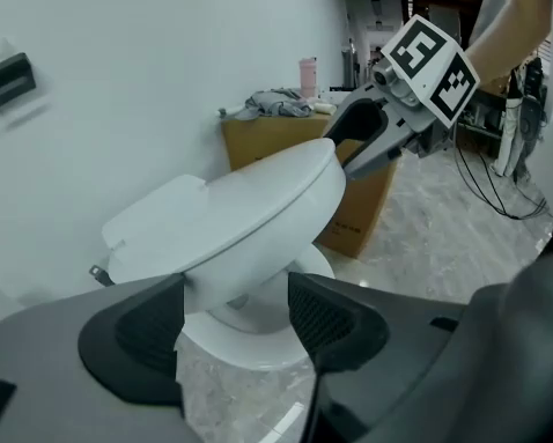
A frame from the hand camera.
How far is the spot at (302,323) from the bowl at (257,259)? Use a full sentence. Taking depth into account, the spot at (302,323) and the bowl at (257,259) are 4.0 centimetres apart.
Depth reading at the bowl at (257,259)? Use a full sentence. The distance from the camera to the bowl at (257,259) is 9.7 centimetres.
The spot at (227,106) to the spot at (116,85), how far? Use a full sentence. A string stretched from the spot at (227,106) to the spot at (116,85) would measure 57.0 centimetres.
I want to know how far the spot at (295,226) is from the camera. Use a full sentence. The depth of the spot at (295,226) is 10.4 centimetres.
